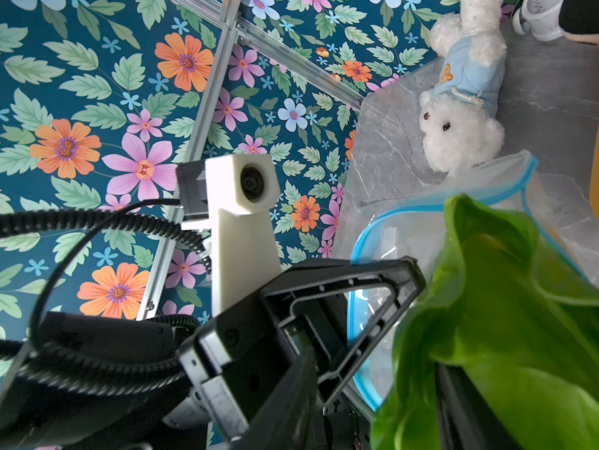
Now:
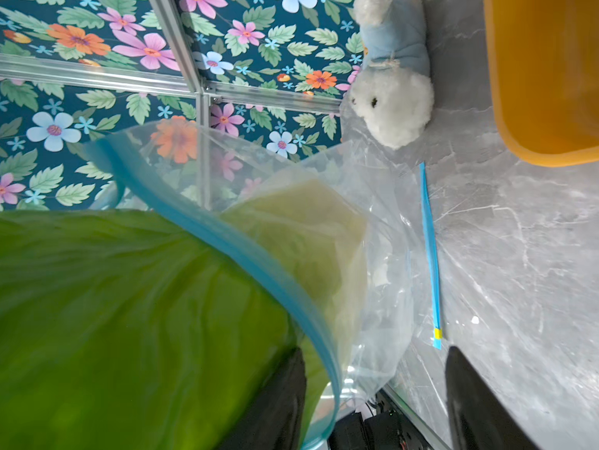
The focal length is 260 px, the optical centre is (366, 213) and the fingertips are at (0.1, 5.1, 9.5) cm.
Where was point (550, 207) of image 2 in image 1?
[588, 272]
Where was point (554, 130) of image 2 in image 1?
out of view
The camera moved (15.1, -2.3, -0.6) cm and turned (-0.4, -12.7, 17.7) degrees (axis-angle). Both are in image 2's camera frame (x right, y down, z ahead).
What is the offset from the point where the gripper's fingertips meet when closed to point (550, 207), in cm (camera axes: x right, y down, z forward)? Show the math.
Match in image 1: (588, 272)
Lens distortion: small
With the camera's turn undone = (588, 272) rotated by (0.4, 12.7, -17.7) degrees = (723, 186)
Parallax in x = 723 − 550 = 173 px
Pixels from centre = 723 − 366 = 357 px
Depth = (focal length × move right − pixels from centre × move ahead) / parallax = (260 × 15.1 − 357 × (-0.6)) / 173 = (3926 − (-214.2)) / 173 = 4140.2 / 173 = 23.9 cm
Right of the camera = (x − centre x) × depth / focal length = (550 − 366) × 23.9 / 260 = 16.9 cm
Down from the camera = (y − centre y) × depth / focal length = (207 − 213) × 23.9 / 260 = -0.6 cm
From the fingertips = (right, down, depth) − fingertips = (16.9, -0.6, 23.9) − (0.1, 5.1, 9.5) = (16.8, -5.7, 14.4) cm
Between the fingers? no
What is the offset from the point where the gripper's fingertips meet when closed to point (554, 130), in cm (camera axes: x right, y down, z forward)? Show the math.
Match in image 1: out of view, so can't triangulate
Depth ≈ 20.6 cm
Right of the camera ≈ 14.9 cm
Down from the camera ≈ -6.1 cm
From the fingertips = (right, down, depth) − fingertips = (14.9, -6.1, 20.6) − (0.1, 5.1, 9.5) = (14.8, -11.2, 11.1) cm
Between the fingers? no
